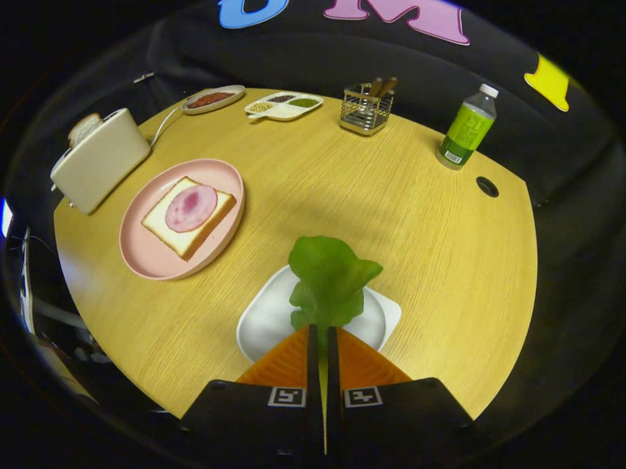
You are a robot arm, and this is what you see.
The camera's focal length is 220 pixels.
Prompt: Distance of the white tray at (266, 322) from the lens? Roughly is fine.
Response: 8 in.

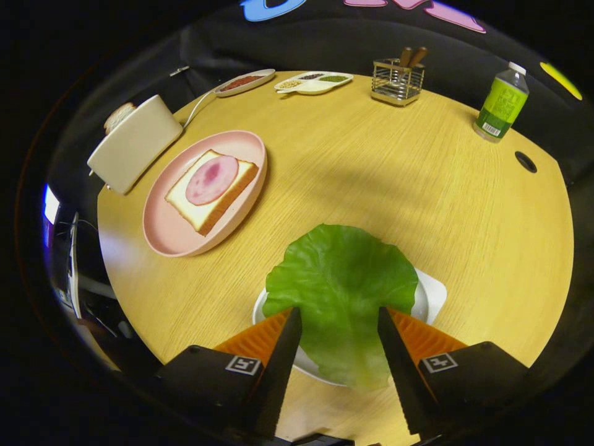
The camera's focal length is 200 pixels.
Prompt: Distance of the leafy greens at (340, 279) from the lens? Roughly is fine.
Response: 6 in.

